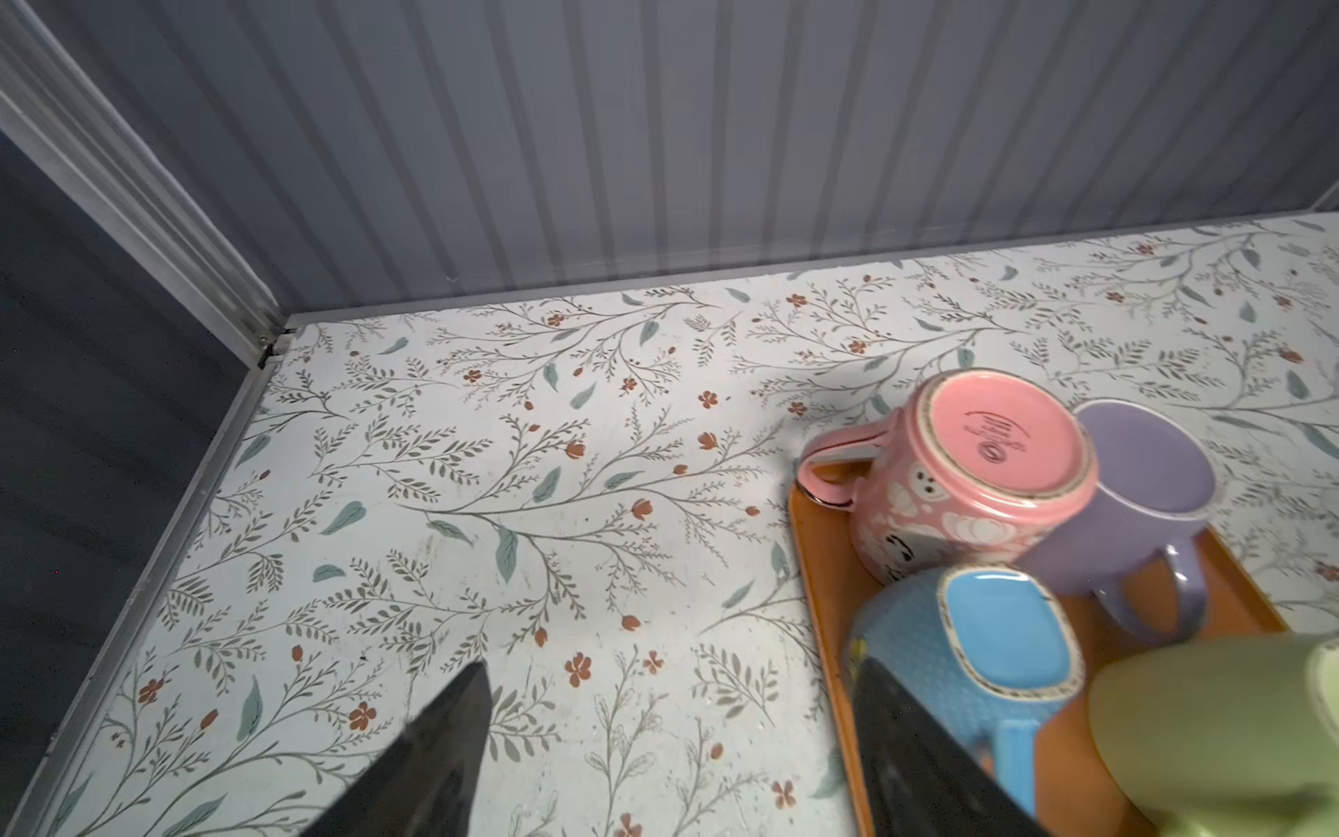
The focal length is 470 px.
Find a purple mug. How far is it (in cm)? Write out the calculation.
Position in the image: (1141, 521)
Endpoints: (1104, 607), (1173, 422)
Apparent size = √((1173 − 1104)² + (607 − 422)²) = 197 px
Physical size ≈ 10.6 cm
Depth = focal length × physical size / apparent size = 470 × 10.6 / 197 = 25.3 cm
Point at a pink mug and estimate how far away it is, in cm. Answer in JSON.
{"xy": [983, 472], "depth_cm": 21.7}
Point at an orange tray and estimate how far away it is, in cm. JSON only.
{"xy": [1085, 806], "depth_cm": 23.9}
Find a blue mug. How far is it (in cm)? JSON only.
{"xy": [969, 632], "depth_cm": 19.1}
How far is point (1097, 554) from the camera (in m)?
0.260
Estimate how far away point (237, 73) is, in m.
0.352
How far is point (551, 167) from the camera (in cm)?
42.7
